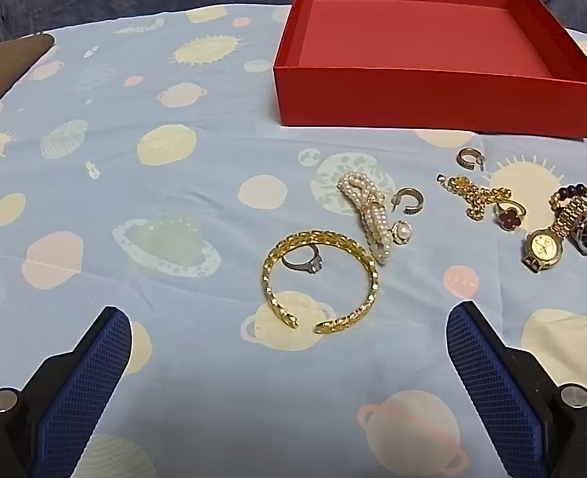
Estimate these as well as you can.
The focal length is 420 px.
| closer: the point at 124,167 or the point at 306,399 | the point at 306,399 |
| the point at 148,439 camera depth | 6.8 in |
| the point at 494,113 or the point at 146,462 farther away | the point at 494,113 |
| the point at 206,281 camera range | 8.8 in |
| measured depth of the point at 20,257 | 9.4 in |
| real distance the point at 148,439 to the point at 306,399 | 3.0 in |
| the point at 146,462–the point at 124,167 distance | 7.8 in |
